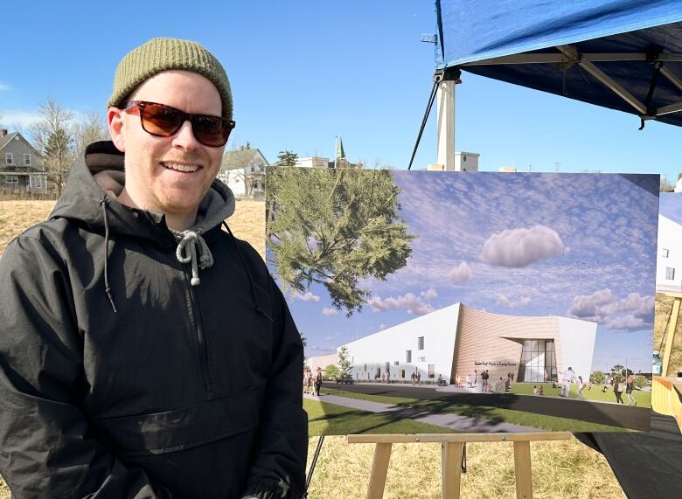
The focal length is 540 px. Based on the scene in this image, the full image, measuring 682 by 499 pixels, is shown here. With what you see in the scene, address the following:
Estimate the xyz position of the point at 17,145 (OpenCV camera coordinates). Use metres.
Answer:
(-21.44, -6.89, 35.44)

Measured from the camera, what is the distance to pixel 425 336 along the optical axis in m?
2.64

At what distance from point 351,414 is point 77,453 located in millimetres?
1700

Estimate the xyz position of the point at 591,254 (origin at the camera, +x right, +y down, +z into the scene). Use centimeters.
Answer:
(124, 3, 264)

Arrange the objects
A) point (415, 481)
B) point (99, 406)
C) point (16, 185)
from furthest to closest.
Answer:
point (16, 185)
point (415, 481)
point (99, 406)

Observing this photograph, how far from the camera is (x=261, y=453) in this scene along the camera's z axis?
123 cm

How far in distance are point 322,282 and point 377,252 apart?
11.9 inches

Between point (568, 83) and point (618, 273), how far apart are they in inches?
53.0

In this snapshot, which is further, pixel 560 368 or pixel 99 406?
pixel 560 368

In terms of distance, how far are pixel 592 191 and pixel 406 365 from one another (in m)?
1.25

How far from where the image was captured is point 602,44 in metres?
2.66

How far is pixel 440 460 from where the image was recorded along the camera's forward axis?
12.3 feet

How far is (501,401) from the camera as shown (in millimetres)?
2609

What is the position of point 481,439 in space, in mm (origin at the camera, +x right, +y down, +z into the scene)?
(645, 873, 2463)

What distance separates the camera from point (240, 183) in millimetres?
38656

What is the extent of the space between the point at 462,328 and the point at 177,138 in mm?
1892

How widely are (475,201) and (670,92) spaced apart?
1762mm

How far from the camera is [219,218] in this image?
1274mm

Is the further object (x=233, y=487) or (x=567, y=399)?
(x=567, y=399)

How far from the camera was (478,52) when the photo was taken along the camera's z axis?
7.72 ft

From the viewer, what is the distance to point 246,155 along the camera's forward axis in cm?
4203

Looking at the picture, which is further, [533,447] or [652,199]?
[533,447]

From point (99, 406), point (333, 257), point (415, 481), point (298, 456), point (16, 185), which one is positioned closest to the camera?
point (99, 406)
